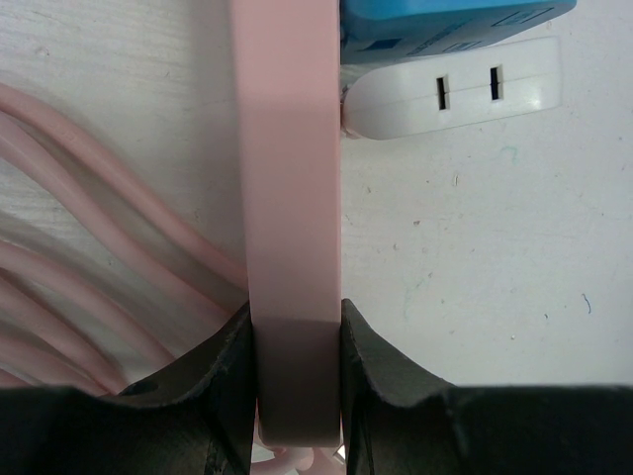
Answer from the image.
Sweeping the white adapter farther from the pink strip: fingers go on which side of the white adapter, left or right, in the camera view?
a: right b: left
b
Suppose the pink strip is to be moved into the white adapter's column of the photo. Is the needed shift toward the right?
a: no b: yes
b
